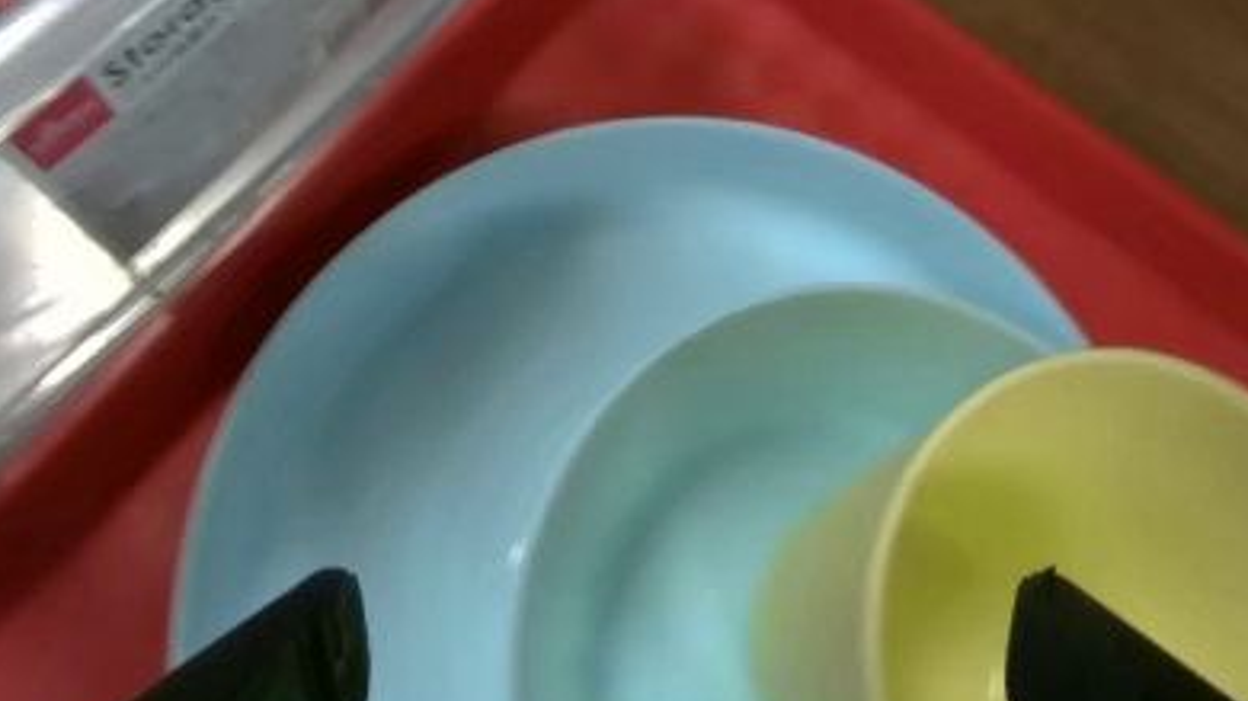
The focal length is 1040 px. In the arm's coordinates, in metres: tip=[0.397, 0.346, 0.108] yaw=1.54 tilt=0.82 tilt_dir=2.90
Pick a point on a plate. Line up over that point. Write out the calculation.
Plate: at (382, 465)
Where the gripper would land: (562, 628)
Error right in the picture ≈ -0.036 m
Error up in the picture ≈ 0.029 m
Picture right, in the arm's axes = (cos(yaw), sin(yaw)) = (cos(1.54), sin(1.54)) = (0.031, 1.000)
Picture up, in the arm's axes = (-sin(yaw), cos(yaw)) = (-1.000, 0.031)
Move = error right · picture right + error up · picture up = -0.036 · (0.031, 1.000) + 0.029 · (-1.000, 0.031) = (-0.030, -0.035) m
Goal = tip + move = (0.397, 0.346) + (-0.030, -0.035) = (0.367, 0.311) m
Length of the move = √((-0.030)² + (-0.035)²) = 0.046 m
Lined up to begin with (within 0.02 m)? 0.046 ≥ 0.02, so no
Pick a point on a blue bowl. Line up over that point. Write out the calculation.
Blue bowl: at (670, 532)
Where the gripper would land: (562, 628)
Error right in the picture ≈ 0.019 m
Error up in the picture ≈ 0.018 m
Picture right, in the arm's axes = (cos(yaw), sin(yaw)) = (cos(1.54), sin(1.54)) = (0.031, 1.000)
Picture up, in the arm's axes = (-sin(yaw), cos(yaw)) = (-1.000, 0.031)
Move = error right · picture right + error up · picture up = 0.019 · (0.031, 1.000) + 0.018 · (-1.000, 0.031) = (-0.017, 0.020) m
Goal = tip + move = (0.397, 0.346) + (-0.017, 0.020) = (0.380, 0.366) m
Length of the move = √((-0.017)² + 0.020²) = 0.026 m
Lined up to begin with (within 0.02 m)? 0.026 ≥ 0.02, so no
